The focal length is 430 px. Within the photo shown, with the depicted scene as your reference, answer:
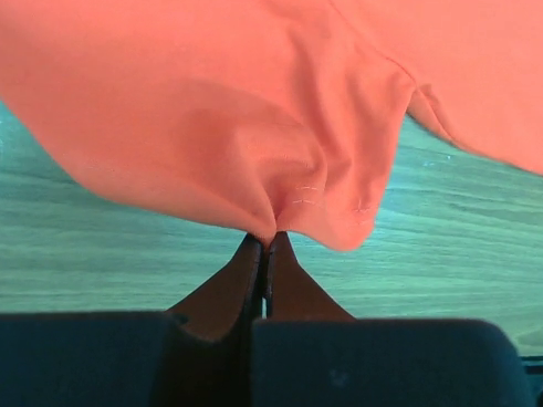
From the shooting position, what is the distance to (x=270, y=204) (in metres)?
0.184

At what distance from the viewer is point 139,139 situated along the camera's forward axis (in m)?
0.173

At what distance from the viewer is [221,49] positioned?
6.75 inches

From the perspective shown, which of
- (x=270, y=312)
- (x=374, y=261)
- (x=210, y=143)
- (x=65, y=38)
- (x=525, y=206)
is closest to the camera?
(x=270, y=312)

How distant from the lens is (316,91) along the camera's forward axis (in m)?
0.185

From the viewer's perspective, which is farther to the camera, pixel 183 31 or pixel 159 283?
pixel 159 283

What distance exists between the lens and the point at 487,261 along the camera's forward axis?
0.911ft

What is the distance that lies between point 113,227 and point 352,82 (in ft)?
0.401

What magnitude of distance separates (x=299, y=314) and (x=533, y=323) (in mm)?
318

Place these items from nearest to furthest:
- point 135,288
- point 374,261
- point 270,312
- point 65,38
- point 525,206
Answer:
1. point 270,312
2. point 65,38
3. point 135,288
4. point 374,261
5. point 525,206

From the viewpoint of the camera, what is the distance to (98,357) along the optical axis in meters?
0.032

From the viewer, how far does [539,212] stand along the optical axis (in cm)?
27.7

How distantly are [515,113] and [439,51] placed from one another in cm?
6.8

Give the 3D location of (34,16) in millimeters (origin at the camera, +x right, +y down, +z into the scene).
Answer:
(-80, -63, 144)

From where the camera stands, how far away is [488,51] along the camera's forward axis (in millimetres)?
216

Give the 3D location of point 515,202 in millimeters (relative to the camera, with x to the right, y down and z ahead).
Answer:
(154, 0, 266)

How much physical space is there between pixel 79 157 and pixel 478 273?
0.245 metres

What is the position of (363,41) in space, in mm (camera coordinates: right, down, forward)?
(41, -73, 190)

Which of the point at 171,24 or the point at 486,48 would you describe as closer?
the point at 171,24

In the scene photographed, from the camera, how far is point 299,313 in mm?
80

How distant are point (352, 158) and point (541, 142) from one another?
13.8 centimetres

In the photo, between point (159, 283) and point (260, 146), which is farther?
point (159, 283)
